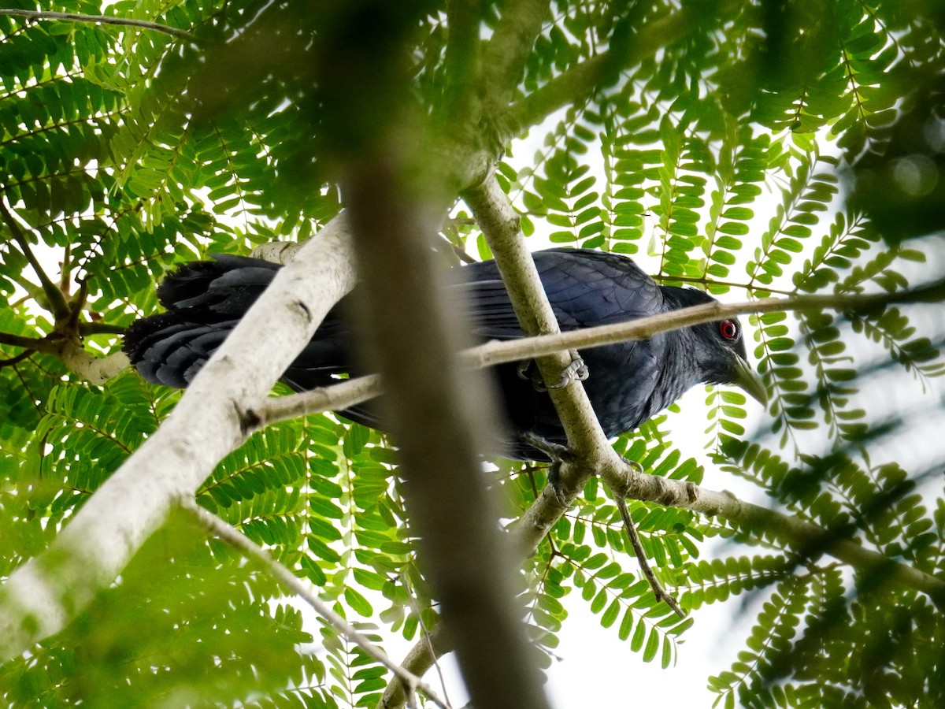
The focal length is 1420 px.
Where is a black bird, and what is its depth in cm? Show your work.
Location: (492, 315)
Edge pixels: (133, 324), (743, 353)
Span in pixels = √((743 - 133)² + (353 - 324)²) = 611 px
True span ≈ 36.0 cm
Distance from the camera = focal length · true span / span in pixels = 1420 · 36.0 / 611 = 83.7 cm
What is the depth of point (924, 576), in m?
0.426
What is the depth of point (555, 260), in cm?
86.3
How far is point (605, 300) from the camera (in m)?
0.857
